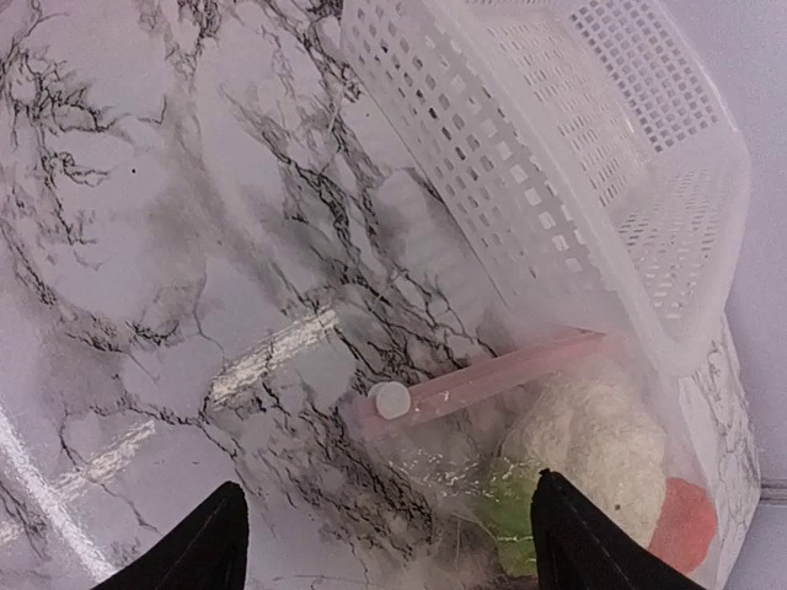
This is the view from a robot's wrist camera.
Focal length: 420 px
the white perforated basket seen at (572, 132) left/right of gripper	right
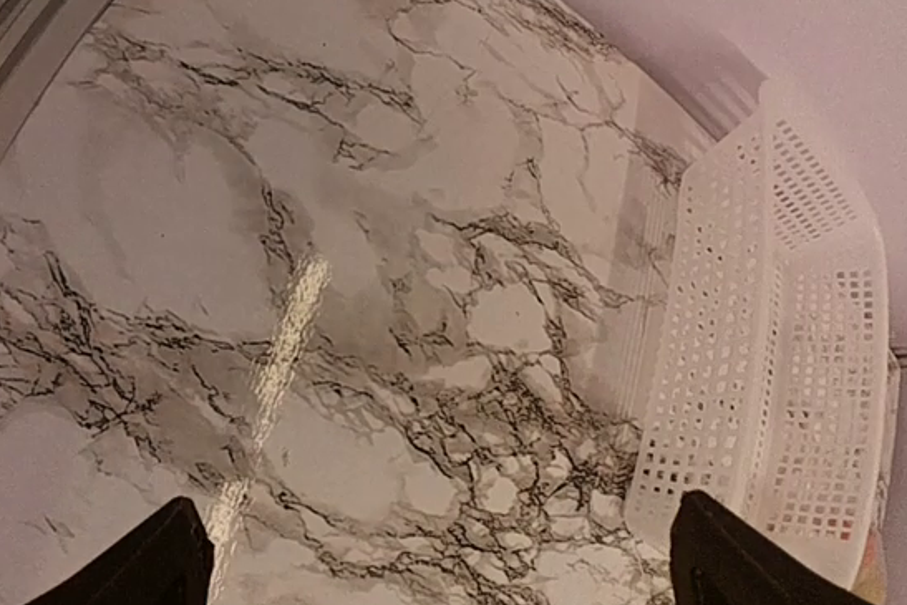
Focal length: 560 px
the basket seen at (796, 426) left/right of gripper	right
